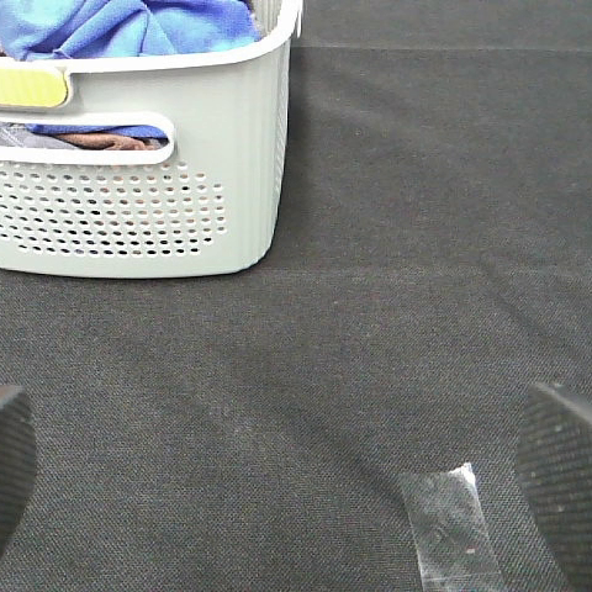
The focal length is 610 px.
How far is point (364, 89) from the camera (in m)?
0.641
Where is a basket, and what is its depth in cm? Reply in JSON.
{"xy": [135, 185], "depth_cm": 38.5}
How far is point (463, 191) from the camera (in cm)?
53.9
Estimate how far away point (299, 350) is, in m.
0.428
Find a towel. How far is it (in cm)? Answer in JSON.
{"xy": [122, 25], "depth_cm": 55.0}
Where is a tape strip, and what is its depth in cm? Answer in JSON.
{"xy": [448, 519], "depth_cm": 35.3}
